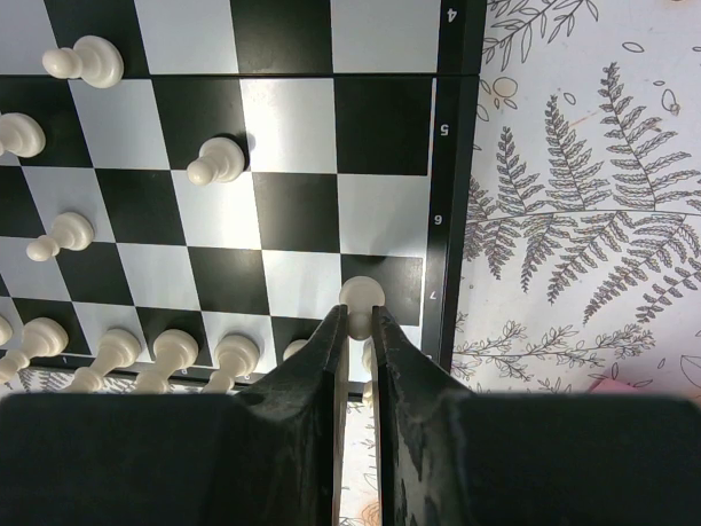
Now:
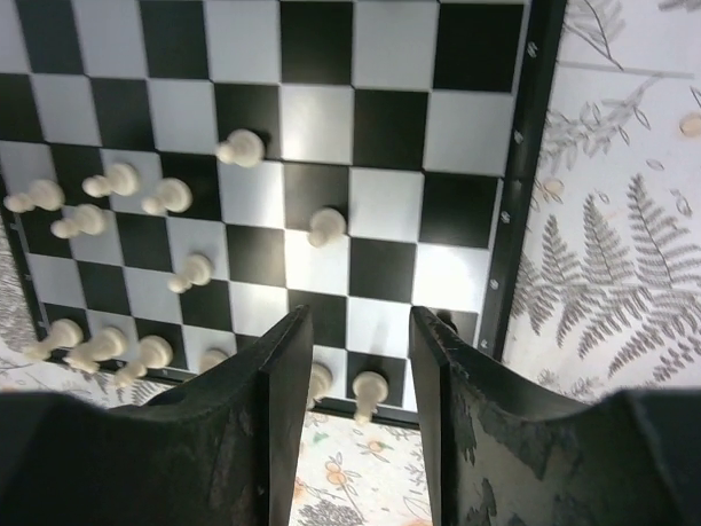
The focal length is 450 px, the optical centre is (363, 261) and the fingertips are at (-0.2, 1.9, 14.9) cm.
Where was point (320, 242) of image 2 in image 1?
[206, 180]
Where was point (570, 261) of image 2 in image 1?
[532, 185]
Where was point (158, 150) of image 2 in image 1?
out of view
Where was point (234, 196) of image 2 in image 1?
[99, 131]
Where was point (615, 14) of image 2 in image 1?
out of view
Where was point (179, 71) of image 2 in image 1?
out of view
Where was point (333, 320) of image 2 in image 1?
[250, 281]
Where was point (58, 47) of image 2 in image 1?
out of view
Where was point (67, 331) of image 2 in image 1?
out of view
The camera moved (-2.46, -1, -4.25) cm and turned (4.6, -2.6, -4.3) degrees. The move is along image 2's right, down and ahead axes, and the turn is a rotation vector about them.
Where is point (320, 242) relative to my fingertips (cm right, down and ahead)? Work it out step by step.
Same point in image 1: (206, 180)
Lens distortion: small
Corrected for the turn = (206, 180) rotated by (-4.6, 2.6, 4.3) degrees = (235, 207)
Shift in x = 235 − 320 = -85 px
Pixels from centre = 235 − 363 = -128 px
Depth = (focal length × move right − pixels from centre × move ahead) ÷ shift = (450 × (-2.46) − (-128) × (-4.25)) ÷ (-85) = (-1107 − 544) ÷ (-85) = -1651 ÷ (-85) = 19.4 cm
Right of the camera = (x − centre x) × depth ÷ focal length = (320 − 363) × 19.4 ÷ 450 = -1.9 cm
Down from the camera = (y − centre y) × depth ÷ focal length = (242 − 261) × 19.4 ÷ 450 = -0.8 cm
From the fingertips = (right, down, depth) − fingertips = (-1.9, -0.8, 19.4) − (-0.2, 1.9, 14.9) = (-1.7, -2.7, 4.5) cm
If I closed now, would that point be between the fingertips? no
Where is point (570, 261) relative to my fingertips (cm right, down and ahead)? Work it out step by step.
Same point in image 1: (532, 185)
Lens distortion: small
Corrected for the turn = (532, 185) rotated by (-4.6, 2.6, 4.3) degrees = (558, 234)
Shift in y = 234 − 261 = -27 px
Pixels from centre = 234 − 261 = -27 px
Depth = (focal length × move down − pixels from centre × move ahead) ÷ shift = (450 × (-1) − (-27) × (-4.25)) ÷ (-27) = (-450 − 114.75) ÷ (-27) = -564.75 ÷ (-27) = 20.9 cm
Right of the camera = (x − centre x) × depth ÷ focal length = (570 − 363) × 20.9 ÷ 450 = 9.6 cm
Down from the camera = (y − centre y) × depth ÷ focal length = (261 − 261) × 20.9 ÷ 450 = 0.0 cm
From the fingertips = (right, down, depth) − fingertips = (9.6, 0.0, 20.9) − (-0.2, 1.9, 14.9) = (9.8, -1.9, 6.0) cm
If I closed now, would that point be between the fingertips? no
